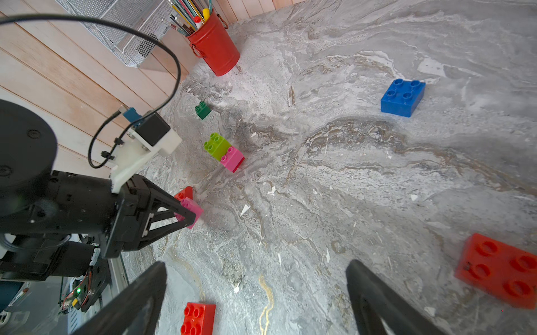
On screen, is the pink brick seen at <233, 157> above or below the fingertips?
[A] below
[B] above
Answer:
[B]
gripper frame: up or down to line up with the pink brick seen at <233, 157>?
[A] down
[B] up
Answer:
[A]
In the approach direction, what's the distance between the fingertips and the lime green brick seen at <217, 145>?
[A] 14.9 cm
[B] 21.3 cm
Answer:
[B]
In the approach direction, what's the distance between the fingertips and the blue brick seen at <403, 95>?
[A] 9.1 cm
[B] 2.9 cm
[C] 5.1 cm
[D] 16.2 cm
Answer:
[D]
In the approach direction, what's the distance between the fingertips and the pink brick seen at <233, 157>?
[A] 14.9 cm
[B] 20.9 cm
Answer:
[B]
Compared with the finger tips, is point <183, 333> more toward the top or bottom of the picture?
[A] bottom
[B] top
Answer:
[A]
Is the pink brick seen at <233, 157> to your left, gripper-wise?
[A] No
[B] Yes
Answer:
[B]
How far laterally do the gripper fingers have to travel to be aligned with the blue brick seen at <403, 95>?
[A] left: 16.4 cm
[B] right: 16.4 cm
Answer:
[B]
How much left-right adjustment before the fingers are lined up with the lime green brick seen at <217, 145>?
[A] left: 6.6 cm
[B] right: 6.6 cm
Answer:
[A]
